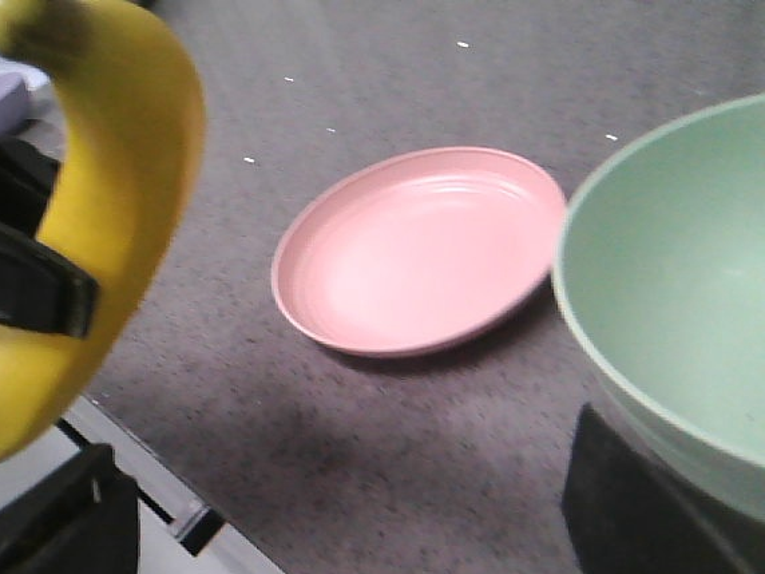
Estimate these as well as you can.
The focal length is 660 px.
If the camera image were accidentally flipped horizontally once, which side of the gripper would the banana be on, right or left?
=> Right
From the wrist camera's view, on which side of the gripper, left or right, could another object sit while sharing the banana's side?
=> Left
